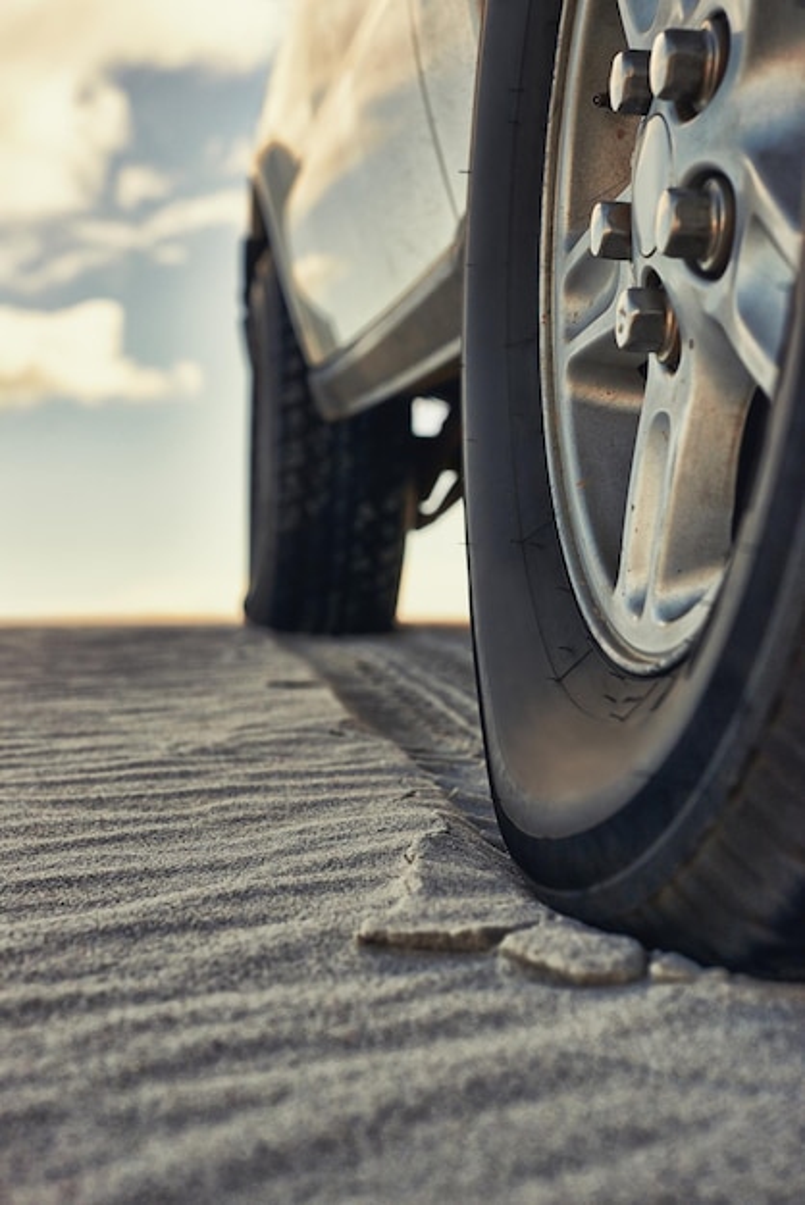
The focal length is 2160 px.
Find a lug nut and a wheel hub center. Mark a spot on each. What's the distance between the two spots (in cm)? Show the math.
Lug nut: pixel (698, 226), depth ≈ 88.8 cm
Wheel hub center: pixel (649, 181), depth ≈ 94.4 cm
Gap in the image plane ≈ 3.2 cm
Depth gap = 94.4 - 88.8 = 5.6 cm
Total distance = √(gap in the image plane² + depth gap²) = √(3.2² + 5.6²) = 6.4 cm
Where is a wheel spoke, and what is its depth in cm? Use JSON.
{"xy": [682, 482], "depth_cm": 94.7}
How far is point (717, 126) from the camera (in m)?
0.89
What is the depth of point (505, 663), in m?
1.00
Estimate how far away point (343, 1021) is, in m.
0.79
